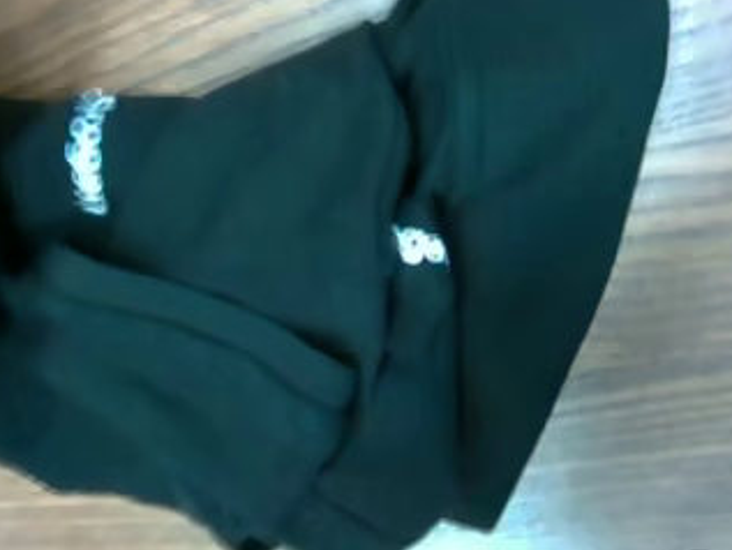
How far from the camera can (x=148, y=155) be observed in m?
0.26

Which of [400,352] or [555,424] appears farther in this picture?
[555,424]

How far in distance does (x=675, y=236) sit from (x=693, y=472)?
82mm

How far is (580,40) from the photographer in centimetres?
22.8

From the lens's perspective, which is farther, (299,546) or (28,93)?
(28,93)

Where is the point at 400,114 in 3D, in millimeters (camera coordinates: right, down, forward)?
(10, -47, 226)

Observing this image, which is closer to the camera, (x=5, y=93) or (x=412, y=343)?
(x=412, y=343)

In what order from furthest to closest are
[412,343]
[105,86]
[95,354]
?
[105,86]
[95,354]
[412,343]

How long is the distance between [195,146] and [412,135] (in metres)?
0.07

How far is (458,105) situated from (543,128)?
0.090 ft

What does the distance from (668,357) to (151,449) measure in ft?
0.60

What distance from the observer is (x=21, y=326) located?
0.919ft

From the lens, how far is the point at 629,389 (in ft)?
0.86

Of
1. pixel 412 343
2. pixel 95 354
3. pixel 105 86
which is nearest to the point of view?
pixel 412 343

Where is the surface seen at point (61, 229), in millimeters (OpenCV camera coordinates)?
(-117, -17, 280)

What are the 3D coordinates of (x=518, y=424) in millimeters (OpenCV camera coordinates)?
(52, 51, 258)

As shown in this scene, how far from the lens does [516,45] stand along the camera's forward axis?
0.23m

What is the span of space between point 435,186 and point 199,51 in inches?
4.52

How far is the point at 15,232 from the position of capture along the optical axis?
0.29 metres

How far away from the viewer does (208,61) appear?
284mm

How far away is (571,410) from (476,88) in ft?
0.39

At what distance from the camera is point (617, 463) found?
0.876ft

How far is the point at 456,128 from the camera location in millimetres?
226
